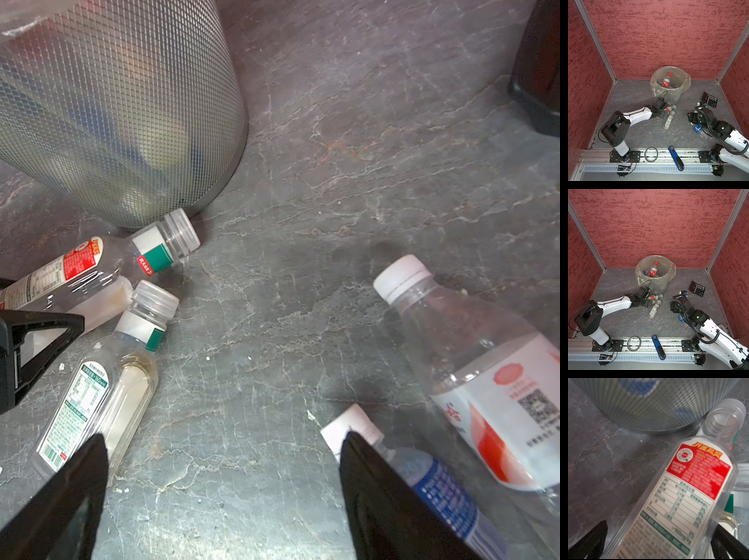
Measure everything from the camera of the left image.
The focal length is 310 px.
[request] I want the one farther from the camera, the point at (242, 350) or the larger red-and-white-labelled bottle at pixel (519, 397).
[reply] the point at (242, 350)
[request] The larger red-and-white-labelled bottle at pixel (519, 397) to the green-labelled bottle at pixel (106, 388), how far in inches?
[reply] 9.9 in
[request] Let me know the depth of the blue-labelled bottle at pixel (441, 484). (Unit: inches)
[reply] 7.2 in
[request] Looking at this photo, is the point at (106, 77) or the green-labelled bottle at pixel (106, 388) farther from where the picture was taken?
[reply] the green-labelled bottle at pixel (106, 388)
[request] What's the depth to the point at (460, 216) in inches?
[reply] 10.7 in
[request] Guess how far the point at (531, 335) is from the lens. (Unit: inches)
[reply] 7.5 in
